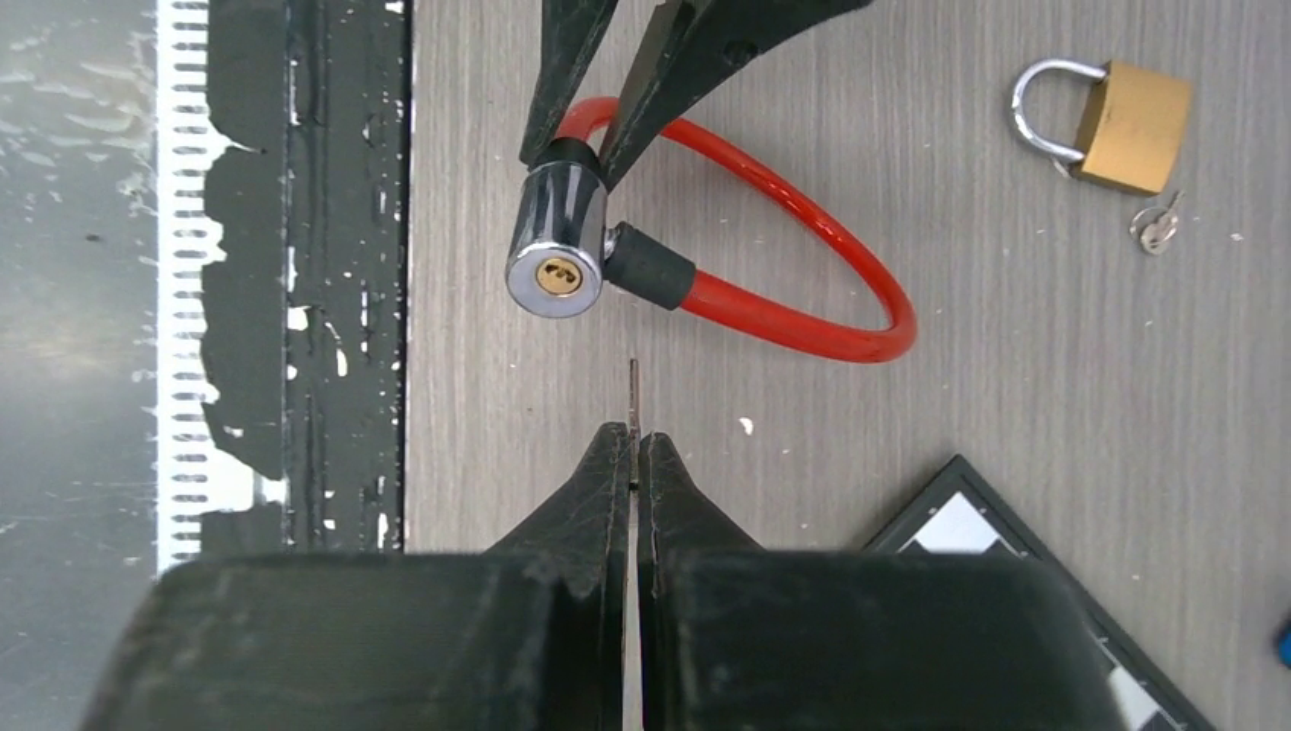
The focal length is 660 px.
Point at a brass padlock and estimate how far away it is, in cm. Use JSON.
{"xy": [1122, 156], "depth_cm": 37.3}
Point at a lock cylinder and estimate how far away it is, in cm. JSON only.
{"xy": [557, 239], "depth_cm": 16.1}
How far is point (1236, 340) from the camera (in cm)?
39.9
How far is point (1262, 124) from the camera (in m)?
0.396
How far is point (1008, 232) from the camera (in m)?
0.386
